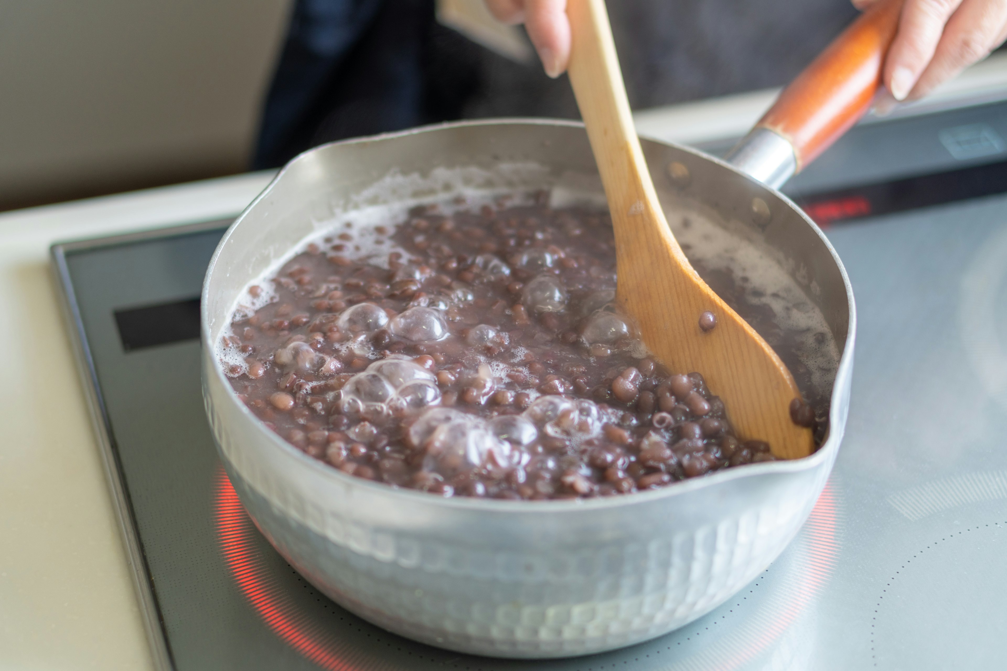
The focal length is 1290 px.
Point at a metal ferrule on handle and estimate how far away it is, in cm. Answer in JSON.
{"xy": [764, 157], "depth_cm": 46.2}
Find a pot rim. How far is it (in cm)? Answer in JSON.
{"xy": [547, 505], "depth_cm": 32.5}
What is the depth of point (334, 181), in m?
0.495
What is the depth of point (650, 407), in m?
0.423
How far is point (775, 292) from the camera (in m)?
0.472
